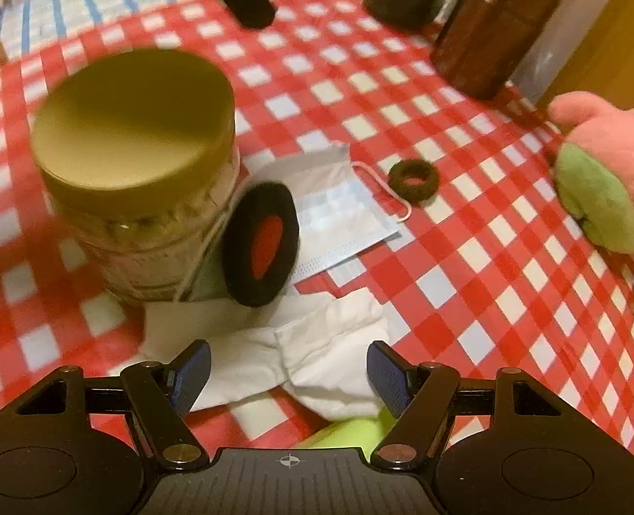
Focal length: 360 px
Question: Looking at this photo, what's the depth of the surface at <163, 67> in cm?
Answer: 13.5 cm

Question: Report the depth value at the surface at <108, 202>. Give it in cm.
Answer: 11.6 cm

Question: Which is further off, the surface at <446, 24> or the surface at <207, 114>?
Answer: The surface at <446, 24>

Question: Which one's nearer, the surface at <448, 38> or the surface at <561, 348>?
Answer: The surface at <561, 348>

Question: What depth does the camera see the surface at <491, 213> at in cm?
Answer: 32.4 cm

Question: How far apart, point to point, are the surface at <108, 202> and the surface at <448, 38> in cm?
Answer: 45.2 cm

